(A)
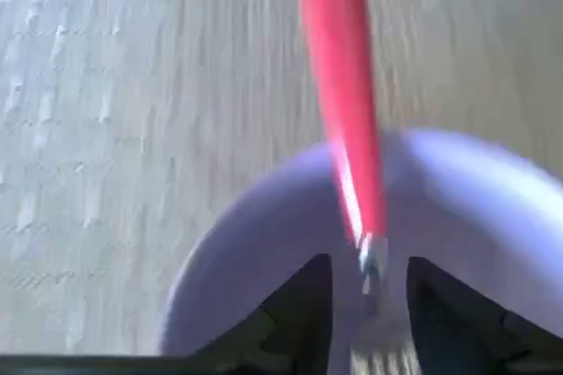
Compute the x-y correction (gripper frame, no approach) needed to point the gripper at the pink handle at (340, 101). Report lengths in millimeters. 10 mm to the left, 43 mm up
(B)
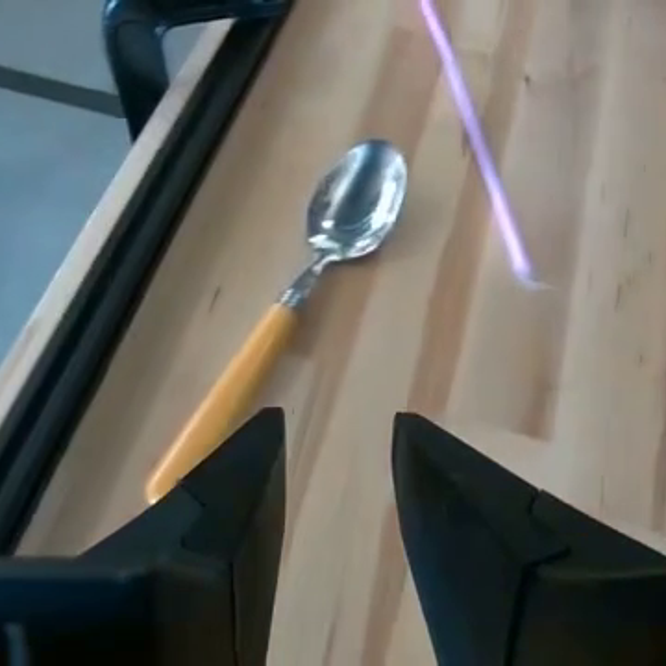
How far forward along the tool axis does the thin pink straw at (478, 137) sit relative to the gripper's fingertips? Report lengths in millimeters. 228 mm
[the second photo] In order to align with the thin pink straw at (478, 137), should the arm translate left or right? right
